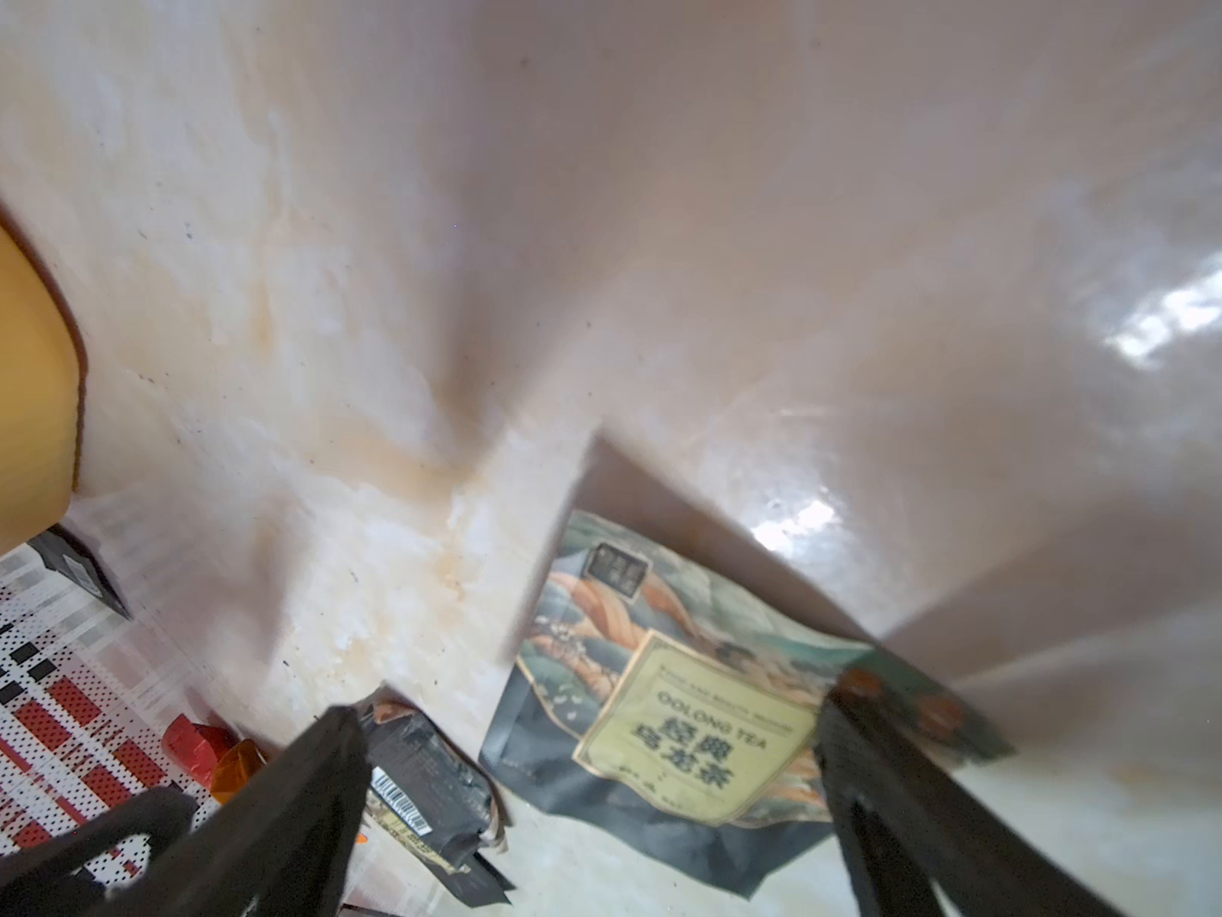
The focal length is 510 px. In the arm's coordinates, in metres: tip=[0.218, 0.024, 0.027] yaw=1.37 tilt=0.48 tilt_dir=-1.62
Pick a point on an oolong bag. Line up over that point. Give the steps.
Oolong bag: pixel (670, 715)
Spot straight below the gripper: (630, 666)
Error right in the image ≈ 0.009 m
Error up in the image ≈ -0.010 m
Image right, in the arm's axes = (cos(yaw), sin(yaw)) = (cos(1.37), sin(1.37)) = (0.199, 0.980)
Image up, in the arm's axes = (-sin(yaw), cos(yaw)) = (-0.980, 0.199)
Move = error right × image right + error up × image up = 0.009 × (0.199, 0.980) + (-0.010) × (-0.980, 0.199) = (0.012, 0.007) m
Goal = tip + move = (0.218, 0.024) + (0.012, 0.007) = (0.230, 0.031) m
Distance to move = √(0.012² + 0.007²) = 0.014 m
Lined up before moving (within 0.02 m)? 0.014 < 0.02, so yes
